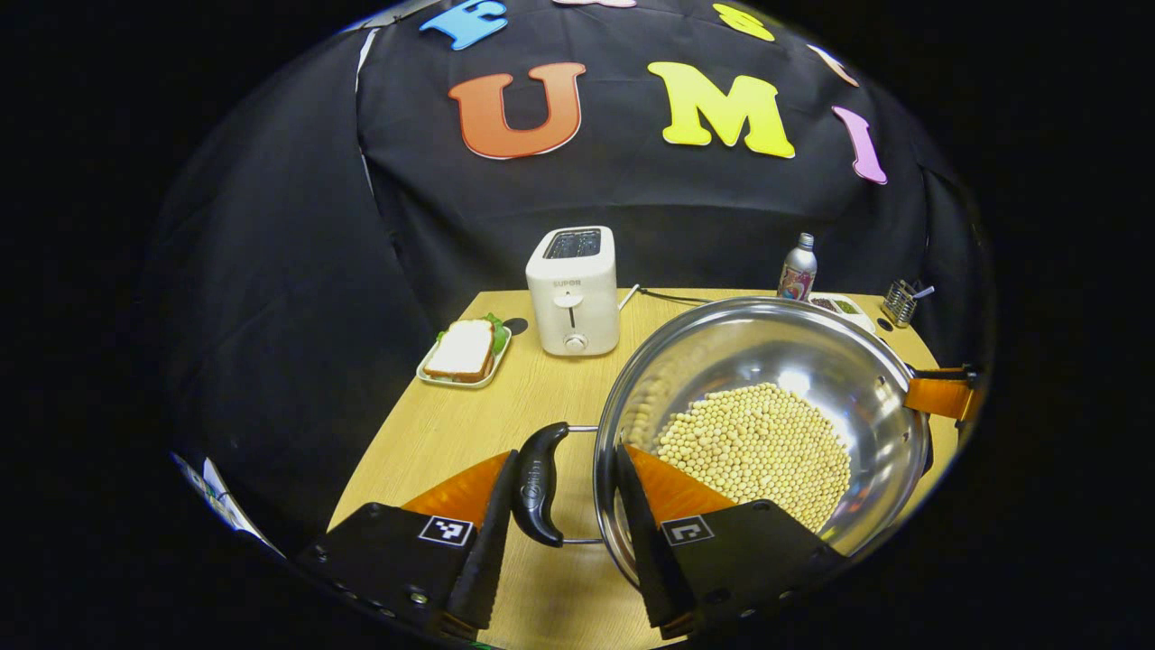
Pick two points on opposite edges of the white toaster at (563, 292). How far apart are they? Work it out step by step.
Actual size: about 11.0 cm
Edge pixels: (531, 294), (616, 289)
Size in the image = sqrt((616 - 531)^2 + (294 - 289)^2) = 85 px
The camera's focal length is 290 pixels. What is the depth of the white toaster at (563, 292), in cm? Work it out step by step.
Depth = focal length * actual size / size in the image = 290 * 11.0 / 85 = 37.5 cm
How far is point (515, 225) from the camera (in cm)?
60.2
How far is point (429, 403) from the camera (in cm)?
36.9
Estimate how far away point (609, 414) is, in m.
0.148
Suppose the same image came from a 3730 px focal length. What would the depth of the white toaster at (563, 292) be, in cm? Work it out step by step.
Depth = focal length * actual size / size in the image = 3730 * 11.0 / 85 = 482.7 cm
